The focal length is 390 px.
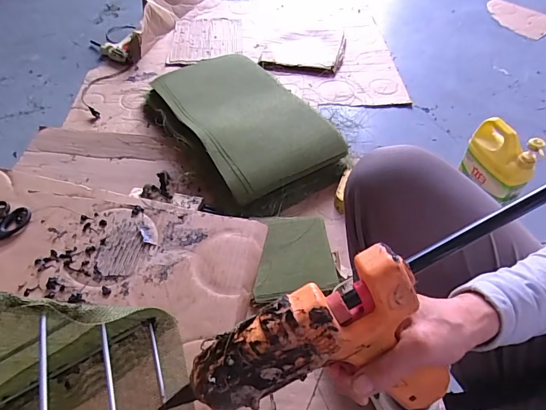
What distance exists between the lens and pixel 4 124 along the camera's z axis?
120.9cm

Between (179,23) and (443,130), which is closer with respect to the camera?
(443,130)

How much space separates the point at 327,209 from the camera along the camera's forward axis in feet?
3.152

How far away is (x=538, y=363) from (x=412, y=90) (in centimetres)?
106.0

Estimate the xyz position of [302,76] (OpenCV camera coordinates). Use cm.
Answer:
(10.0, -43.6, 132.3)

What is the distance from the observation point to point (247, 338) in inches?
9.84

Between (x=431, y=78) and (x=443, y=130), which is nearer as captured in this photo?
(x=443, y=130)

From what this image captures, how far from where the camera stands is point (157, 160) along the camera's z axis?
1088 mm

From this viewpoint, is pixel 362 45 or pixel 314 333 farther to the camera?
pixel 362 45

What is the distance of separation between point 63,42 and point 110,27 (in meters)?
0.197

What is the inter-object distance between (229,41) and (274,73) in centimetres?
29.3

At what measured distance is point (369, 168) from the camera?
43.3 cm

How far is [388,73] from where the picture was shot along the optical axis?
1339 millimetres

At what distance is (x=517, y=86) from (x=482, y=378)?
47.23 inches

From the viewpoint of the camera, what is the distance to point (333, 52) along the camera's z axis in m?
1.390

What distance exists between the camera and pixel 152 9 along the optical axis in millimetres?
1459

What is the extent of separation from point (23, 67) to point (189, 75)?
26.62 inches

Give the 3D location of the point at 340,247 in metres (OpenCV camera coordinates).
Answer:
(0.153, 0.096, 0.881)

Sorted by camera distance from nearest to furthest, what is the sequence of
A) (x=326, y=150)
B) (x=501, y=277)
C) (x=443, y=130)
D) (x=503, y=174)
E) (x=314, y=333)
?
(x=314, y=333) → (x=501, y=277) → (x=503, y=174) → (x=326, y=150) → (x=443, y=130)

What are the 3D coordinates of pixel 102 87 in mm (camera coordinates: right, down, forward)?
(-583, -401, 1331)

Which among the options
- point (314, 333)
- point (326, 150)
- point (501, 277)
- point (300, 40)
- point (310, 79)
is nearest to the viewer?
point (314, 333)

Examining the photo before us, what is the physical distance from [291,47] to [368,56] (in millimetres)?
279

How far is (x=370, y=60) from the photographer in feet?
4.557
